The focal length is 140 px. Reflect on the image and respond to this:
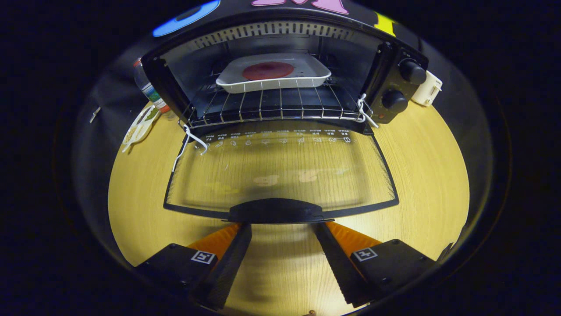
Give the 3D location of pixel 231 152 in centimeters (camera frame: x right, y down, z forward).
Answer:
(-7.6, -1.8, 19.6)

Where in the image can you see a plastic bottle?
(147, 85)

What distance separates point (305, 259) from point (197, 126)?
0.787 feet

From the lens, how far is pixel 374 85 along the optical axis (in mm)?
127

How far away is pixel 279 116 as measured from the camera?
0.551 ft

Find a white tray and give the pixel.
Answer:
(237, 80)

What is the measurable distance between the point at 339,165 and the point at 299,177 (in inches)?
2.29

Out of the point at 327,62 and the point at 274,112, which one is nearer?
the point at 274,112

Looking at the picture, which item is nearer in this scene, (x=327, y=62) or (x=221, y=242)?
(x=221, y=242)

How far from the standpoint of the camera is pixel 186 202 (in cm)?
17.0

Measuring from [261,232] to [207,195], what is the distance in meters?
0.093

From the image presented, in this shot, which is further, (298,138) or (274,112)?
(298,138)

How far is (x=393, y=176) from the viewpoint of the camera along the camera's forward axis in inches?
6.91

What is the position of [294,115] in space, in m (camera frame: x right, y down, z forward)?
(0.012, -0.067, 0.167)

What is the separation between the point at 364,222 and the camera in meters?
0.152

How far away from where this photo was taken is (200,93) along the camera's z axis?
17.1 centimetres

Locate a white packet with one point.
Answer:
(140, 125)

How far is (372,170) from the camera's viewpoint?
180 mm

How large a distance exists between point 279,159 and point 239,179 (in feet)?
0.202

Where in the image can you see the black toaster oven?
[397,89]

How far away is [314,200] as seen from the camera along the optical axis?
168 millimetres

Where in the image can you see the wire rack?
[271,107]
